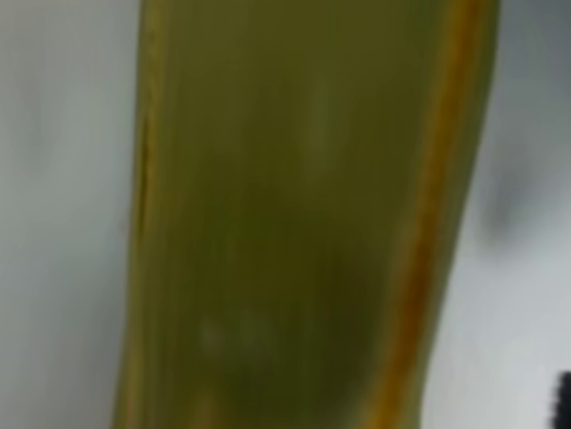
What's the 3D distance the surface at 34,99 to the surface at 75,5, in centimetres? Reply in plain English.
Going straight from the surface at 34,99 to the surface at 75,5 covers 1.9 centimeters.

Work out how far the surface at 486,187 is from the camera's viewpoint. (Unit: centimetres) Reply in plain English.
Along the camera's viewing axis, the surface at 486,187 is 15.9 centimeters out.

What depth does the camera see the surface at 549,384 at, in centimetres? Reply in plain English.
The distance from the camera to the surface at 549,384 is 16.6 centimeters.

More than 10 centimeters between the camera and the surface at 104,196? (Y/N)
Y

